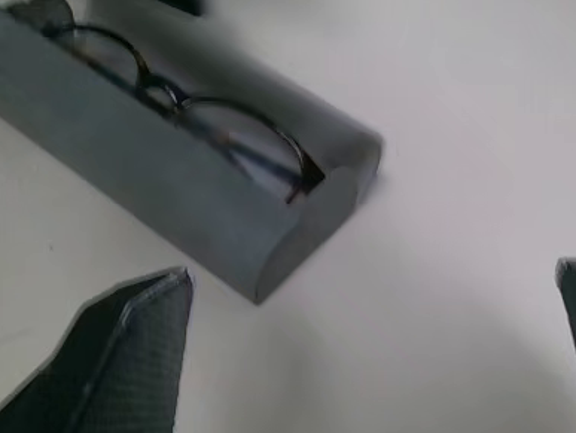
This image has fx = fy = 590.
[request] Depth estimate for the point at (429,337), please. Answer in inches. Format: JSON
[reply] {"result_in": 6.7}
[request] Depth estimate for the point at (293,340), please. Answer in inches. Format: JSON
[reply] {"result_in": 6.6}
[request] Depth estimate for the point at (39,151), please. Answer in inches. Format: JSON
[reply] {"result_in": 8.4}
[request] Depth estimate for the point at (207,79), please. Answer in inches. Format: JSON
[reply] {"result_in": 9.6}
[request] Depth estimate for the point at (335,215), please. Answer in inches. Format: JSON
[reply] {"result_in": 7.8}
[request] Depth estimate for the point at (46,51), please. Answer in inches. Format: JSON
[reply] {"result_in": 8.1}
